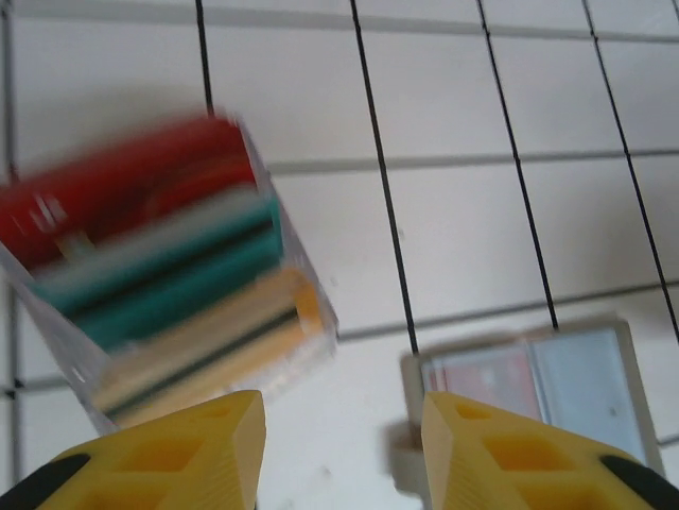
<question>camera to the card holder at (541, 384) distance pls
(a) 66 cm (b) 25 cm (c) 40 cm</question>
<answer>(b) 25 cm</answer>
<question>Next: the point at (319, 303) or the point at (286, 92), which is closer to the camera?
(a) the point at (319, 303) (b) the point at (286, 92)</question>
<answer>(a) the point at (319, 303)</answer>
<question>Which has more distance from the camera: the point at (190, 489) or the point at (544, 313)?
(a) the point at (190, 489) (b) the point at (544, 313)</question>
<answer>(b) the point at (544, 313)</answer>
